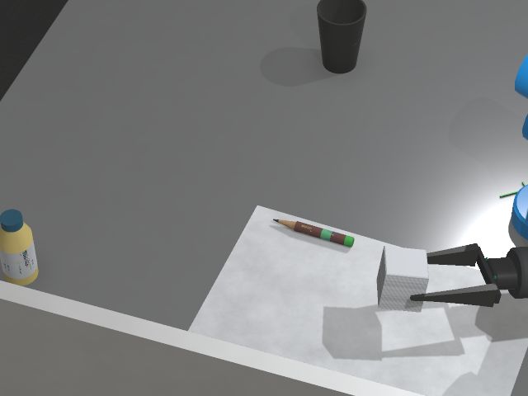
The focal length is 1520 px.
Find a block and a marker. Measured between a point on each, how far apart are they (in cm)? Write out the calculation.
Block: pixel (402, 278), depth ≈ 182.7 cm
Marker: pixel (318, 233), depth ≈ 212.9 cm
Gap across the image ≈ 10.1 cm
Depth gap = 212.9 − 182.7 = 30.2 cm
Total distance = √(gap across the image² + depth gap²) = √(10.1² + 30.2²) = 31.8 cm
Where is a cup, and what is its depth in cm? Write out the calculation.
Position in the image: (341, 33)
Edges: (320, 37), (361, 37)
Size in the image = 361 − 320 = 41 px
True size ≈ 6.3 cm
Depth = focal length × true size / size in the image = 1520 × 6.3 / 41 = 233.6 cm
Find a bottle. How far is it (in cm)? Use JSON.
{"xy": [16, 249], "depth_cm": 202.8}
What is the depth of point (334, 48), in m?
2.33
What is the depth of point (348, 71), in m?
2.38
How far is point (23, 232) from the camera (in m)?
2.02
